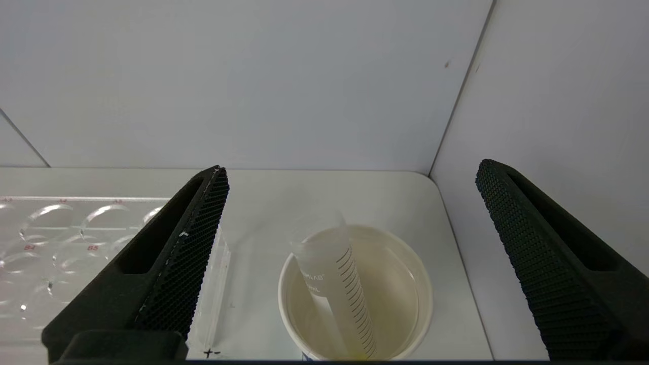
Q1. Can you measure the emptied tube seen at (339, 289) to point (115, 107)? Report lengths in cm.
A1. 25.4 centimetres

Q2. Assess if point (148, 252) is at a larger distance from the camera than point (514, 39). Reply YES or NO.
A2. NO

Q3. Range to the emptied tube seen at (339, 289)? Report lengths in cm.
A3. 17.7 centimetres

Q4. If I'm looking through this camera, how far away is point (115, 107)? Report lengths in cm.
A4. 28.8 centimetres

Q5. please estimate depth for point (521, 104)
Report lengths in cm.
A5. 19.7 centimetres

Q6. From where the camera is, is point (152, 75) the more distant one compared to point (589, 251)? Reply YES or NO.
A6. YES

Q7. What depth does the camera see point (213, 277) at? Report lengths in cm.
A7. 25.2 centimetres

